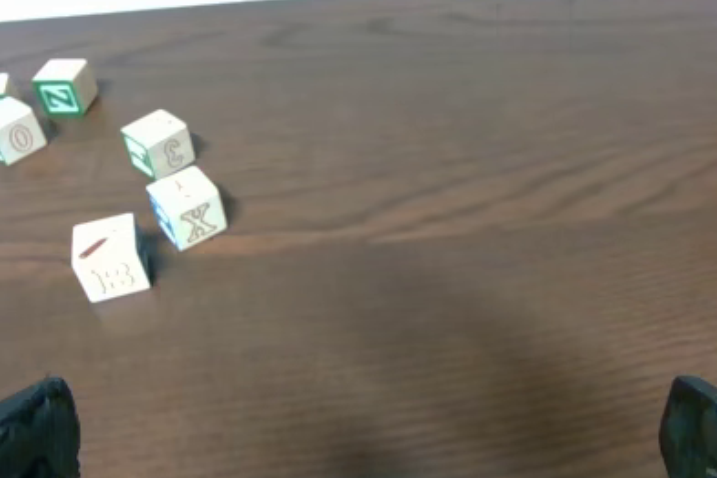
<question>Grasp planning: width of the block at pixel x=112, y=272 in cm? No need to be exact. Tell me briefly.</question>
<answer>Somewhere near 3 centimetres.</answer>
